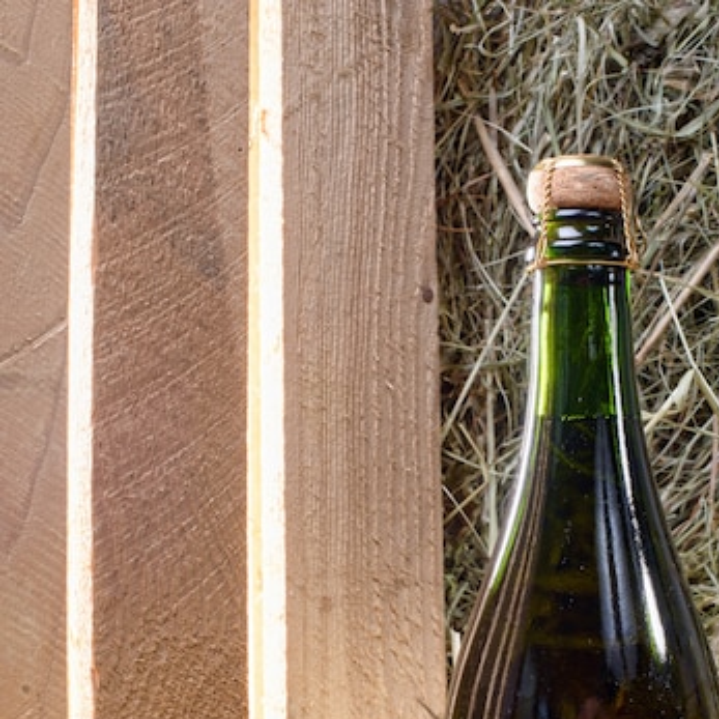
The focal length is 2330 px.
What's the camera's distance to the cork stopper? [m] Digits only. 0.68
